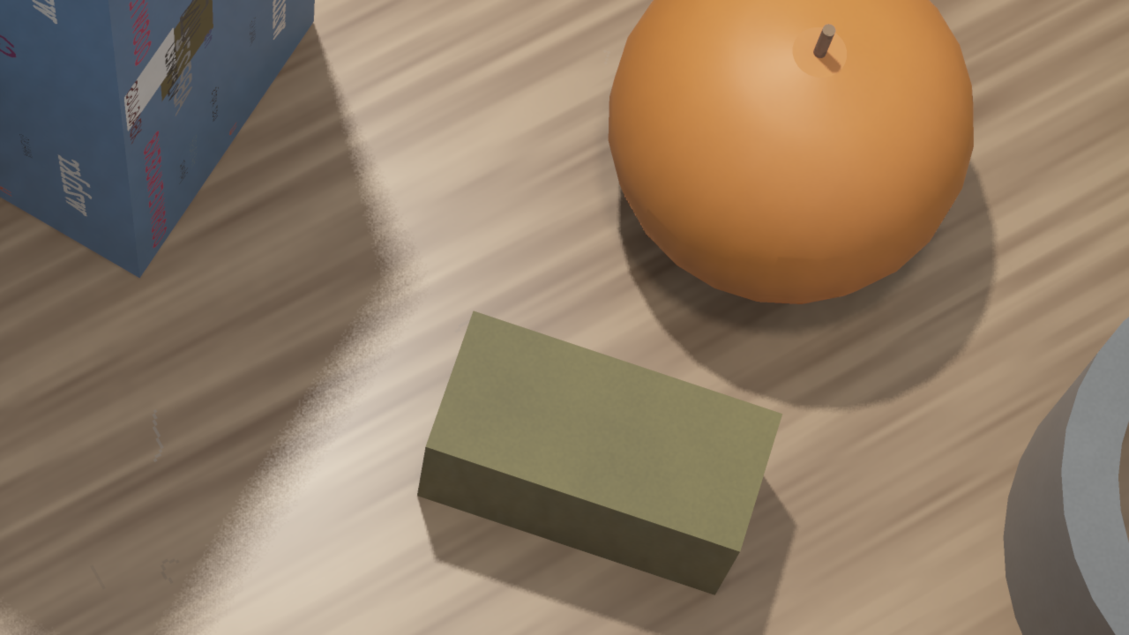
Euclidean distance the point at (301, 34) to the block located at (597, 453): 12.0 centimeters
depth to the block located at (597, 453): 58.1 centimeters
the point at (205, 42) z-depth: 56.8 centimeters
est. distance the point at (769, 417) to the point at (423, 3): 12.7 centimeters
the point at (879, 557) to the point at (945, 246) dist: 7.0 centimeters
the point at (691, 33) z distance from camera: 58.4 centimeters
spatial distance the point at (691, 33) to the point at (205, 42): 9.3 centimeters
